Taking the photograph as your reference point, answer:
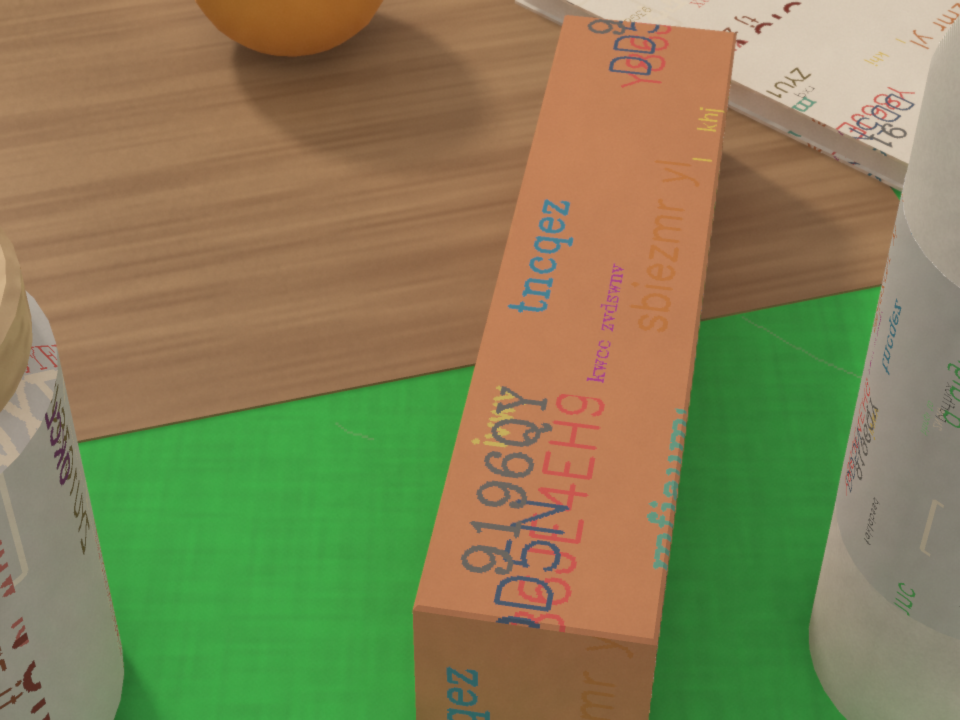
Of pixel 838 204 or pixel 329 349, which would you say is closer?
pixel 329 349

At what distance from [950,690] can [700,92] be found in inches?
6.75

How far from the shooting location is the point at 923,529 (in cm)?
31.1

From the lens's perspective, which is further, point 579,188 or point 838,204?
point 838,204

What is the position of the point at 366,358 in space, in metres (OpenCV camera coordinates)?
(-0.027, 0.000, 0.429)

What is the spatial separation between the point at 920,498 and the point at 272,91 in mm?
260

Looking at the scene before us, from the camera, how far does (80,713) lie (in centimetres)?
33.2

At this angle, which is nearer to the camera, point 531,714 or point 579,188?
point 531,714

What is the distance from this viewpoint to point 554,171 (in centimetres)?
41.9

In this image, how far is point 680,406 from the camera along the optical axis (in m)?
0.36

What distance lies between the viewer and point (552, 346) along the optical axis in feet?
1.24

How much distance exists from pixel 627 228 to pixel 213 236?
0.381ft

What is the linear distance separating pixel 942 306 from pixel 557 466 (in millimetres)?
95

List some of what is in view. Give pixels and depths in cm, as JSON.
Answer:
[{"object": "box", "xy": [580, 391], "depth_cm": 36.7}]

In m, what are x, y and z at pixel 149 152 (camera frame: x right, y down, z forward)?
(-0.089, -0.056, 0.486)

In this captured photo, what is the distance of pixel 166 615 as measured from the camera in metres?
0.38

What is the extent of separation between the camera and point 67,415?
306 millimetres

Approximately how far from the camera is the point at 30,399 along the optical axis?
29.0cm
